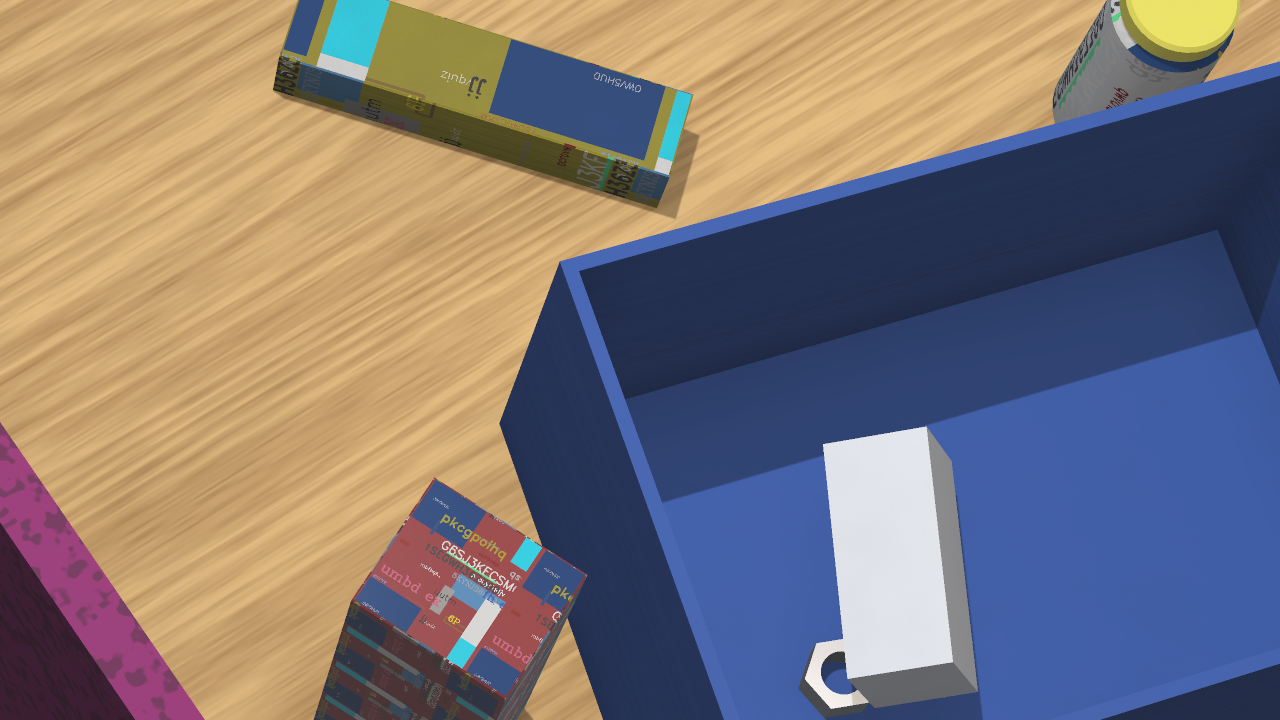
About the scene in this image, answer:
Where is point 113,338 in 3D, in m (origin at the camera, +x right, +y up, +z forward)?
(-0.248, 0.010, 2.184)

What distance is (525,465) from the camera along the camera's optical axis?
216.8cm

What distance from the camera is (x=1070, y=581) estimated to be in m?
2.211

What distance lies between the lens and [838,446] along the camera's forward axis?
214.5 centimetres

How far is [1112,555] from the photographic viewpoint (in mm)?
2218

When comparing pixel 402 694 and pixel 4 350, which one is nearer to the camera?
pixel 402 694

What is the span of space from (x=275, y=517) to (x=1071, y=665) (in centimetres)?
38.3

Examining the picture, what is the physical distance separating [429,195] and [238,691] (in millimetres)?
264

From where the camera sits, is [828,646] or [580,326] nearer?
[580,326]

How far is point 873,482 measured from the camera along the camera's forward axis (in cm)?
213.5

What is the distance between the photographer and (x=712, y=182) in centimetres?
225.5

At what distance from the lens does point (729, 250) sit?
2039 mm

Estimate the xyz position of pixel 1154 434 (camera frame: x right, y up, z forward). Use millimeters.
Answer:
(249, -36, 2242)

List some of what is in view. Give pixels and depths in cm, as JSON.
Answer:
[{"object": "nut", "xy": [819, 689], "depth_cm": 215.7}]

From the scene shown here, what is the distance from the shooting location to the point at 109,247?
2.198m

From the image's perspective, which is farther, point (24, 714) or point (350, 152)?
point (350, 152)

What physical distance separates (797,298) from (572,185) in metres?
0.154

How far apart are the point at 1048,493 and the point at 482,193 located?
30.8 centimetres
